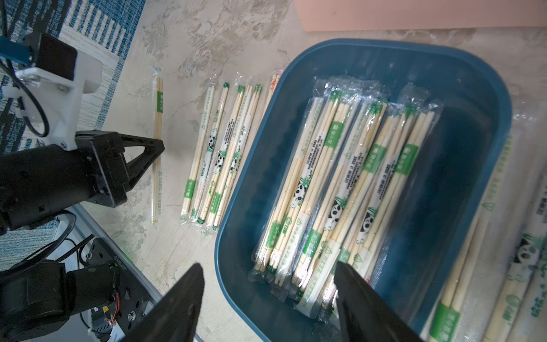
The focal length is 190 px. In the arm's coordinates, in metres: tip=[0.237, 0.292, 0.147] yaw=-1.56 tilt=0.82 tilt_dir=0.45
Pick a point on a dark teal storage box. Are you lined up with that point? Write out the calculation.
Dark teal storage box: at (460, 152)
Spot straight below the gripper: (317, 251)
Offset right in the image ≈ 0.121 m
Offset up in the image ≈ 0.079 m
Image right, in the arm's axes = (cos(yaw), sin(yaw)) = (cos(-1.56), sin(-1.56)) = (0.011, -1.000)
Image up, in the arm's axes = (-sin(yaw), cos(yaw)) = (1.000, 0.011)
Move = offset right × image right + offset up × image up = 0.121 × (0.011, -1.000) + 0.079 × (1.000, 0.011) = (0.080, -0.120) m
New position = tip + move = (0.237, 0.292) + (0.080, -0.120) = (0.317, 0.172) m
Length of the move = √(0.080² + (-0.120)²) = 0.144 m
Lined up (within 0.02 m)? 0.144 ≥ 0.02, so no
